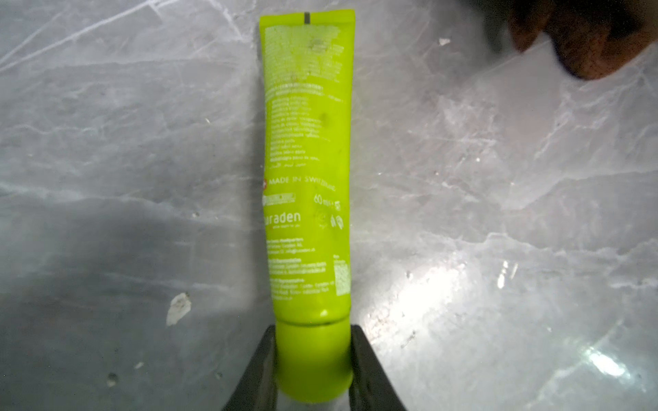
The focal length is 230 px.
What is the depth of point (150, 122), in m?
0.11
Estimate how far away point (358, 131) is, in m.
0.11
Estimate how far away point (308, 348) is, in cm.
8.0
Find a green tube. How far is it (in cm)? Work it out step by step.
Location: (308, 177)
Edge pixels: (263, 207), (349, 206)
Size in pixels = √((349 − 263)² + (207 − 206)²) = 86 px
Actual size ≈ 3.4 cm
Distance from the camera = focal length × actual size / size in pixels = 230 × 3.4 / 86 = 9.1 cm
